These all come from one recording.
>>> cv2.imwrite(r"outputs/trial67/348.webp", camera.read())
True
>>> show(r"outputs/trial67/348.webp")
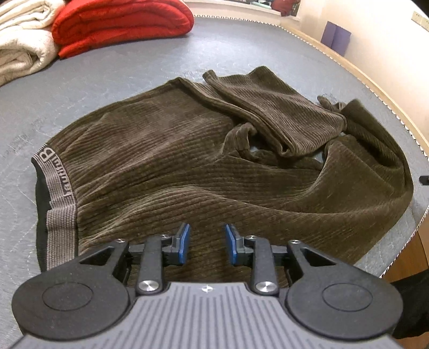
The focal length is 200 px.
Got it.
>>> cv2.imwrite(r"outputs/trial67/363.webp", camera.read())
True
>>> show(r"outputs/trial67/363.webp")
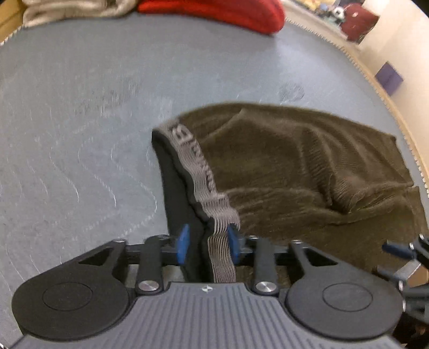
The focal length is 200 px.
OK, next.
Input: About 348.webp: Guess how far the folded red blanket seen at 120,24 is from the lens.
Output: 56.1 centimeters.
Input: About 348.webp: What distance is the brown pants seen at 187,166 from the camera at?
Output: 28.0 centimeters.
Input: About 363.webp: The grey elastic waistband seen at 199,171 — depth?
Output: 25.5 centimeters.
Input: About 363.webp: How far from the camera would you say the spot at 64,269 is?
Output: 6.1 centimeters.
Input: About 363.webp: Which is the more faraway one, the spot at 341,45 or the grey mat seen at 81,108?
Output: The spot at 341,45.
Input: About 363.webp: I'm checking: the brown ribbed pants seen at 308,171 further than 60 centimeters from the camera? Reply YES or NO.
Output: NO.
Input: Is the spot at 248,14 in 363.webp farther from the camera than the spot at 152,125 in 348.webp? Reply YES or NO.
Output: YES.
